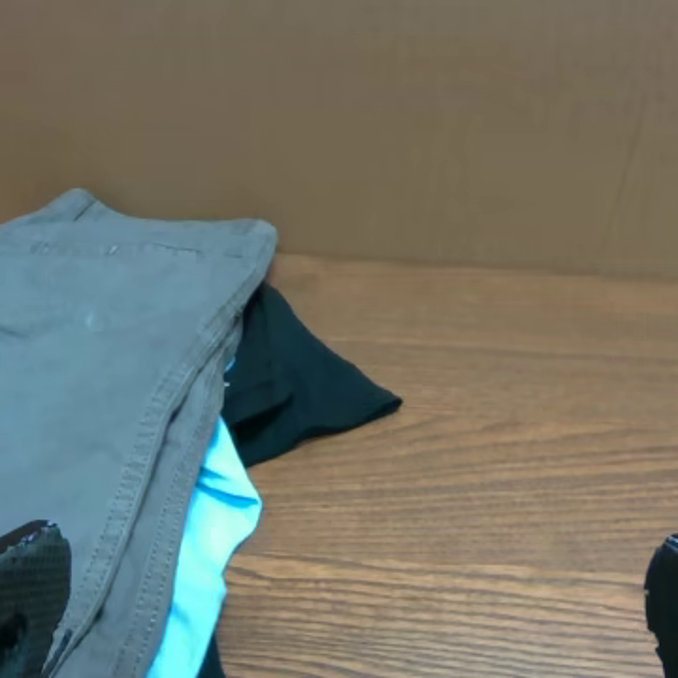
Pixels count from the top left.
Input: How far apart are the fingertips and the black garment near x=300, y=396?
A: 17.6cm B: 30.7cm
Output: B
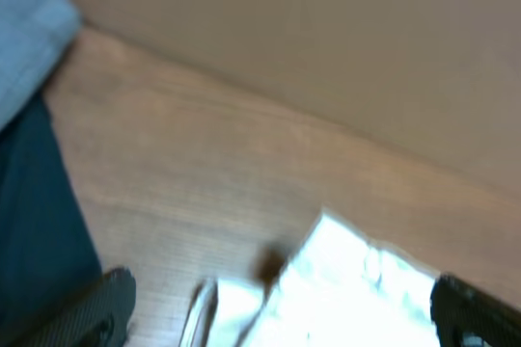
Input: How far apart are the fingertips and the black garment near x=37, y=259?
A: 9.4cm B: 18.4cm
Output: B
